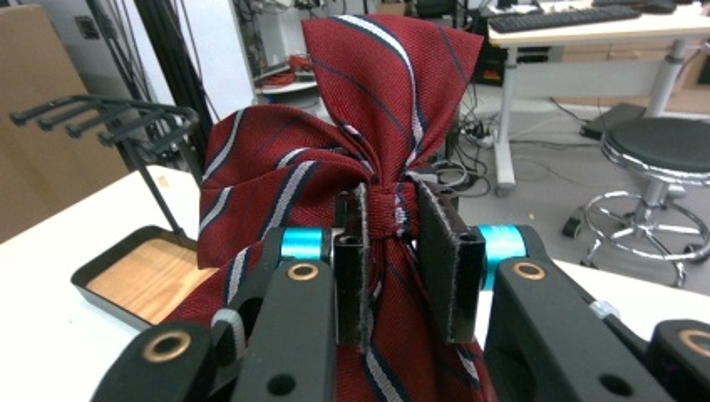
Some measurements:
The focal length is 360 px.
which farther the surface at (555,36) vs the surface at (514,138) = the surface at (514,138)
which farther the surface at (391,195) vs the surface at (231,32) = the surface at (231,32)
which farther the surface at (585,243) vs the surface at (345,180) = the surface at (585,243)
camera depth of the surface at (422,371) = 4 in
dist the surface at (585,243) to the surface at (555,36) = 28 in
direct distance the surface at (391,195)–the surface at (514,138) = 81 in
